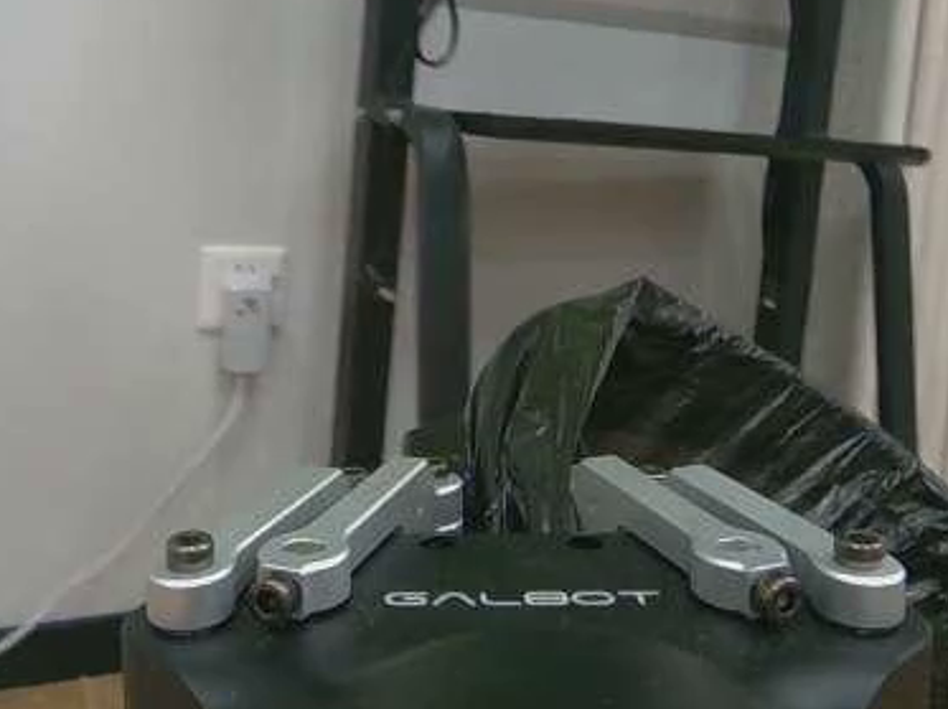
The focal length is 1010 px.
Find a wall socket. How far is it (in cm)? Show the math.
Pixel: (227, 265)
Opposite edges: (199, 288), (283, 288)
Span in the image = 283 - 199 = 84 px
Actual span: about 8.2 cm
Depth = focal length * actual span / span in the image = 1010 * 8.2 / 84 = 98.6 cm
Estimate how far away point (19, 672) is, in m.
0.96
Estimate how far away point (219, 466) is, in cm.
102.4
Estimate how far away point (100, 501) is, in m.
0.98
